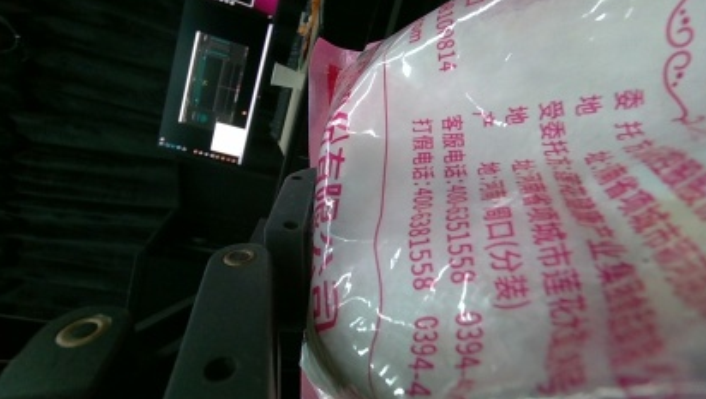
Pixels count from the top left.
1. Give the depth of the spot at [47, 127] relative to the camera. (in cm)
Approximately 186.7 centimetres
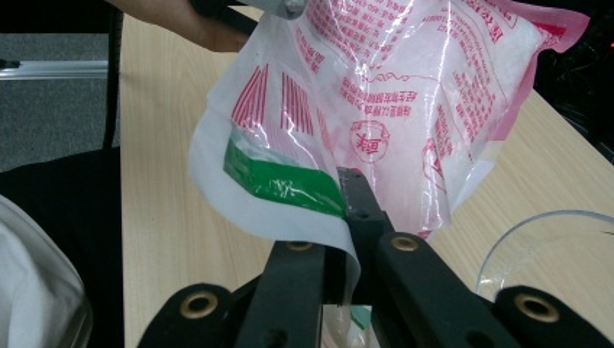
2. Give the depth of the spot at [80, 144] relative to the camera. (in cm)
Approximately 101.4 centimetres
